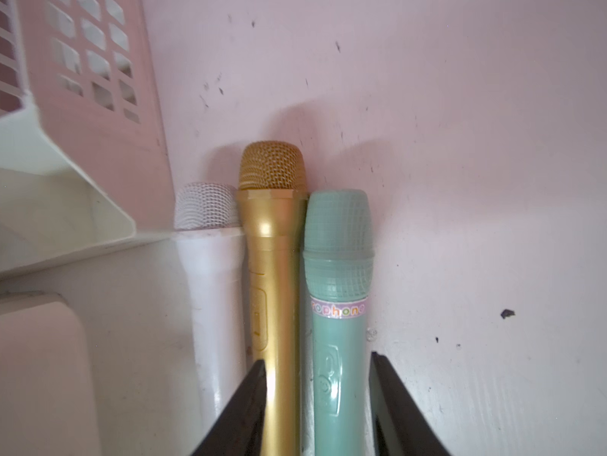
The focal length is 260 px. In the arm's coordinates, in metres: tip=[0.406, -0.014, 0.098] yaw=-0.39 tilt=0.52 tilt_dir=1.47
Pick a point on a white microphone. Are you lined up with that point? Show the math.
White microphone: pixel (209, 236)
Where the gripper would land: (334, 326)
Offset right in the picture ≈ -0.075 m
Offset up in the picture ≈ 0.047 m
Picture right, in the arm's axes = (cos(yaw), sin(yaw)) = (cos(-0.39), sin(-0.39)) = (0.925, -0.380)
Picture up, in the arm's axes = (-sin(yaw), cos(yaw)) = (0.380, 0.925)
Move = offset right × picture right + offset up × picture up = -0.075 × (0.925, -0.380) + 0.047 × (0.380, 0.925) = (-0.052, 0.072) m
Goal = tip + move = (0.406, -0.014) + (-0.052, 0.072) = (0.354, 0.058) m
Distance to move = √((-0.052)² + 0.072²) = 0.089 m
Lined up (within 0.02 m)? 0.089 ≥ 0.02, so no
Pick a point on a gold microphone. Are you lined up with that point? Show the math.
Gold microphone: pixel (272, 195)
Where the gripper would land: (334, 326)
Offset right in the picture ≈ -0.035 m
Offset up in the picture ≈ 0.069 m
Picture right, in the arm's axes = (cos(yaw), sin(yaw)) = (cos(-0.39), sin(-0.39)) = (0.925, -0.380)
Picture up, in the arm's axes = (-sin(yaw), cos(yaw)) = (0.380, 0.925)
Move = offset right × picture right + offset up × picture up = -0.035 × (0.925, -0.380) + 0.069 × (0.380, 0.925) = (-0.006, 0.077) m
Goal = tip + move = (0.406, -0.014) + (-0.006, 0.077) = (0.400, 0.063) m
Distance to move = √((-0.006)² + 0.077²) = 0.077 m
Lined up (within 0.02 m)? 0.077 ≥ 0.02, so no
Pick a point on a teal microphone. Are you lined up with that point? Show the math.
Teal microphone: pixel (338, 228)
Where the gripper would land: (334, 326)
Offset right in the picture ≈ 0.003 m
Offset up in the picture ≈ 0.051 m
Picture right, in the arm's axes = (cos(yaw), sin(yaw)) = (cos(-0.39), sin(-0.39)) = (0.925, -0.380)
Picture up, in the arm's axes = (-sin(yaw), cos(yaw)) = (0.380, 0.925)
Move = offset right × picture right + offset up × picture up = 0.003 × (0.925, -0.380) + 0.051 × (0.380, 0.925) = (0.022, 0.046) m
Goal = tip + move = (0.406, -0.014) + (0.022, 0.046) = (0.428, 0.032) m
Distance to move = √(0.022² + 0.046²) = 0.051 m
Lined up (within 0.02 m)? 0.051 ≥ 0.02, so no
